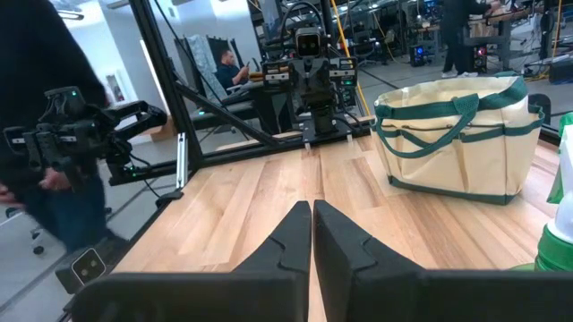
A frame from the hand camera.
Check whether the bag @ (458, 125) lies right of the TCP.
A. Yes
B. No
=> A
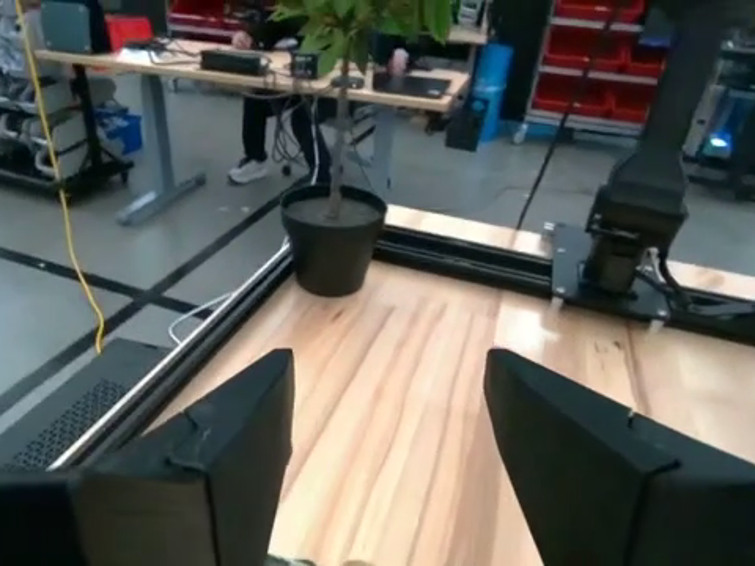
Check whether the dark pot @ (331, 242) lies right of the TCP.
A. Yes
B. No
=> B
